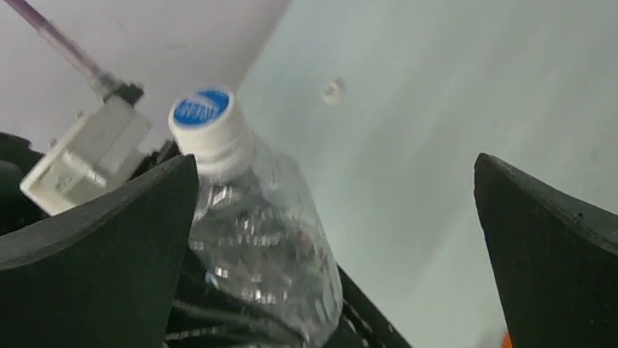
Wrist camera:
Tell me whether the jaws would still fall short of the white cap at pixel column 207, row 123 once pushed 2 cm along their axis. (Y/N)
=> Y
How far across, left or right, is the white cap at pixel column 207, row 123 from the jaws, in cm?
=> Looks like 5.1 cm to the left.
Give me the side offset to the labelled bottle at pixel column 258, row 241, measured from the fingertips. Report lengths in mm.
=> It comes to 38 mm to the left.
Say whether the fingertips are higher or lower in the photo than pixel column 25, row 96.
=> In the photo, the fingertips appear lower than pixel column 25, row 96.
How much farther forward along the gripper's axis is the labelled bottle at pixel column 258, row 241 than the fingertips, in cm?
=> 1.6 cm ahead.
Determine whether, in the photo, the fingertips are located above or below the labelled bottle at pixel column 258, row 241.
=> In the photo, the fingertips are above the labelled bottle at pixel column 258, row 241.
